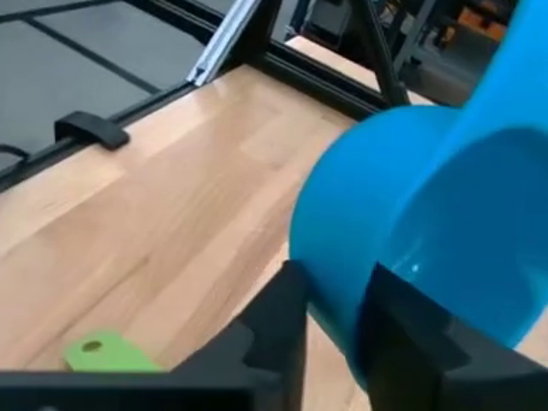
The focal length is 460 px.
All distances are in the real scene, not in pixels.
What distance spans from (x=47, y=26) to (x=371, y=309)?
2510 mm

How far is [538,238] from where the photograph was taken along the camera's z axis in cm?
12.1

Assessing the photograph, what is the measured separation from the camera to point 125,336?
0.891ft

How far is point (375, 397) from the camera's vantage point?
0.272 feet

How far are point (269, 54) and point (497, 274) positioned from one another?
527 millimetres

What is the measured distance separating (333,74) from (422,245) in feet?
1.694

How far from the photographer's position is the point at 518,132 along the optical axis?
95 mm

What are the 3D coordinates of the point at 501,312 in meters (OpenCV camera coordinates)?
(0.064, 0.030, 0.128)

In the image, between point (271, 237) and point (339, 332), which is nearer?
point (339, 332)

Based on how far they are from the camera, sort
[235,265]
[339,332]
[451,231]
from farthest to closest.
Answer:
[235,265] → [451,231] → [339,332]

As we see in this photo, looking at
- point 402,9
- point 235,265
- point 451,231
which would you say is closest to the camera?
point 451,231

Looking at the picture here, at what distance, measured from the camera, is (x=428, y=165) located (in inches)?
3.32

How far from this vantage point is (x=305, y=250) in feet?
0.326

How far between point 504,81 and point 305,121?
454mm

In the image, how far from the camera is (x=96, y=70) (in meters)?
2.025

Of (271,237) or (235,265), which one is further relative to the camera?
(271,237)

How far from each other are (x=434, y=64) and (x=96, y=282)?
8.960ft

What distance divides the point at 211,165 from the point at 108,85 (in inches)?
68.33

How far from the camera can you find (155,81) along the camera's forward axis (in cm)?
210.1

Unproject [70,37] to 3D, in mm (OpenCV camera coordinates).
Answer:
(-959, -790, 2148)

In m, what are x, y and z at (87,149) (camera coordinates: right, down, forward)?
(-0.156, -0.047, 0.384)

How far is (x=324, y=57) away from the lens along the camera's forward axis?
689 millimetres

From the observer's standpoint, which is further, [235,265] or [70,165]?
[70,165]
